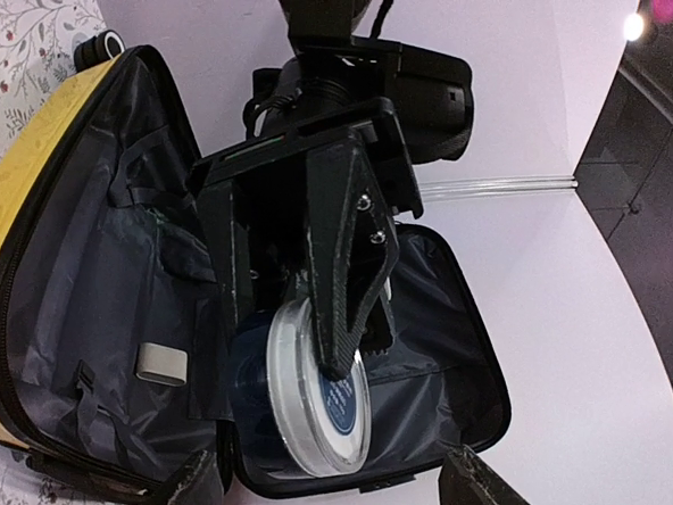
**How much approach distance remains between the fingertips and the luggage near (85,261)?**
0.277 metres from the fingertips.

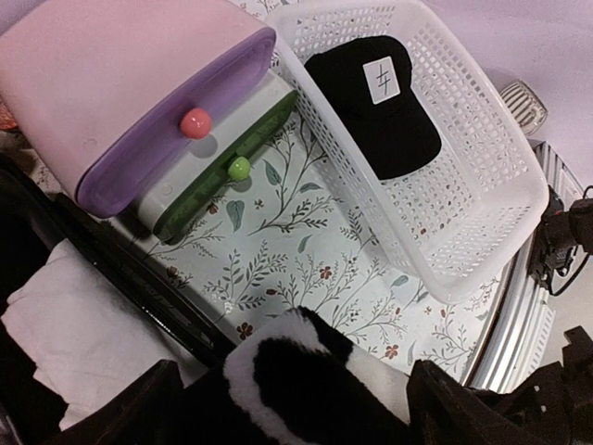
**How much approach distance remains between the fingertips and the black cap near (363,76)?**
0.301 metres from the fingertips.

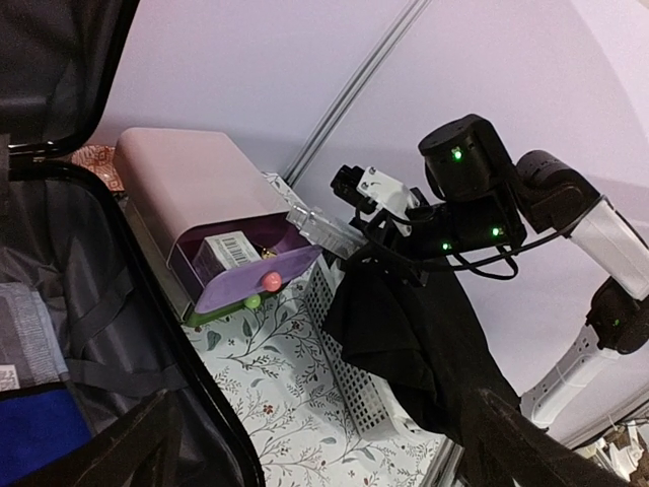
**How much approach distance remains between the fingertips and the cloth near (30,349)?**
0.099 metres from the fingertips.

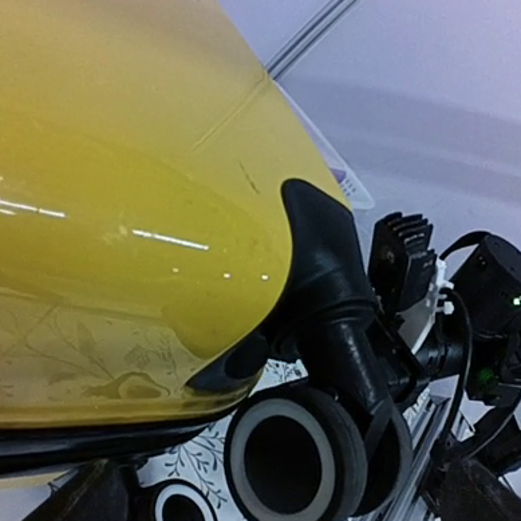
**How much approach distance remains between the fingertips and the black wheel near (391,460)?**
0.033 metres from the fingertips.

